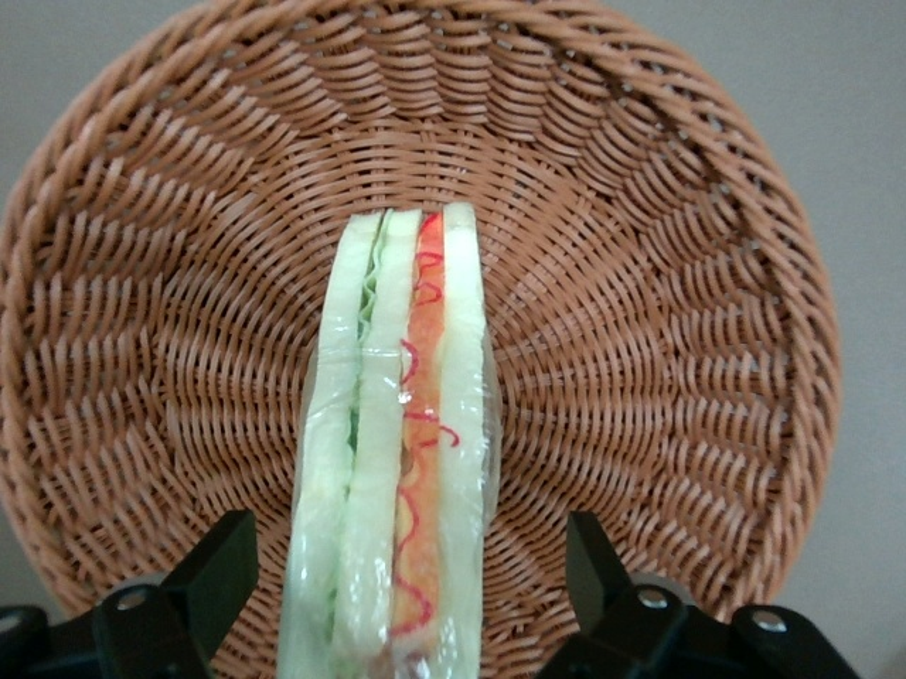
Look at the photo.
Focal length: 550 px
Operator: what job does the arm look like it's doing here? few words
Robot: picking or placing a wrapped sandwich in a basket
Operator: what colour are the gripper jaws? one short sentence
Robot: The gripper jaws are black.
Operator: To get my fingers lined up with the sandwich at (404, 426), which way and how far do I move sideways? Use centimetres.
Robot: 0.2cm left.
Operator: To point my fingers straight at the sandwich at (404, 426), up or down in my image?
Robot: Up.
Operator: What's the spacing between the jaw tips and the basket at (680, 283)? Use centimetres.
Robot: Around 13.4cm.
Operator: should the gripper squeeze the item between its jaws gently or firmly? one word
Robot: Gently
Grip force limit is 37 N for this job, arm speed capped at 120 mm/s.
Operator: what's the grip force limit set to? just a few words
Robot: 37 N
